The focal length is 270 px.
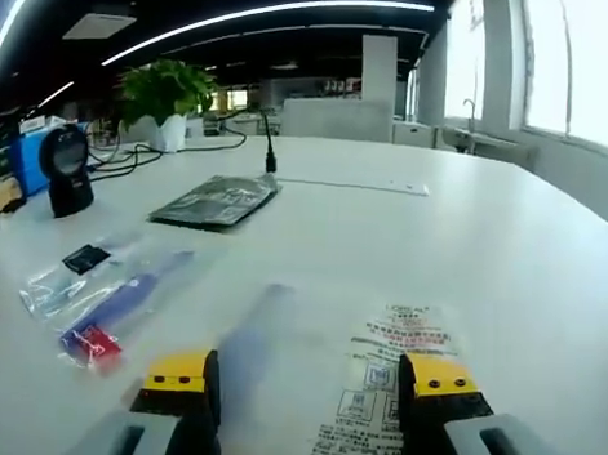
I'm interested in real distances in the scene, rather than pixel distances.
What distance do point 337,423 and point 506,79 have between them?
7.611 feet

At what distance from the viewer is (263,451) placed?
0.08 meters

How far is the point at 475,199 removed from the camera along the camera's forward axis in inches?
14.30

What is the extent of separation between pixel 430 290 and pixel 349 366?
8.7 cm

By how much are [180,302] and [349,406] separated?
0.12m

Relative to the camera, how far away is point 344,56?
4800 millimetres

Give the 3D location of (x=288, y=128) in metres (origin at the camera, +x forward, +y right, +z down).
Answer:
(1.081, -0.067, -0.410)

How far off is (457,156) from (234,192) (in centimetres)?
74.3

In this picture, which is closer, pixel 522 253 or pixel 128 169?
pixel 522 253

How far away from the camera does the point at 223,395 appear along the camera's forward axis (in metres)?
0.10

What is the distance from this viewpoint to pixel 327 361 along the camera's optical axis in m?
0.12

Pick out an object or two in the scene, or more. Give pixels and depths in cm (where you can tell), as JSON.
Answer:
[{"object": "white table", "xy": [563, 282]}, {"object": "dark tag", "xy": [87, 257], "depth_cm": 19.4}, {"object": "dark foil pouch", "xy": [214, 201], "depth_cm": 30.9}, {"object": "printed label", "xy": [380, 405], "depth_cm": 9.6}, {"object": "black stand scanner", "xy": [66, 169]}]

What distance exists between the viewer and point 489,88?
1729mm

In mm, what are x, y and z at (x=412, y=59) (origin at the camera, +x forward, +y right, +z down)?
(4823, 2306, -3679)

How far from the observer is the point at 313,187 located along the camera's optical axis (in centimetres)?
38.9

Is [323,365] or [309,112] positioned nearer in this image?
[323,365]

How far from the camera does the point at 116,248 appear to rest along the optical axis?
21.6cm

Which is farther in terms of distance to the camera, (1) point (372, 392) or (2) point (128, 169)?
(2) point (128, 169)
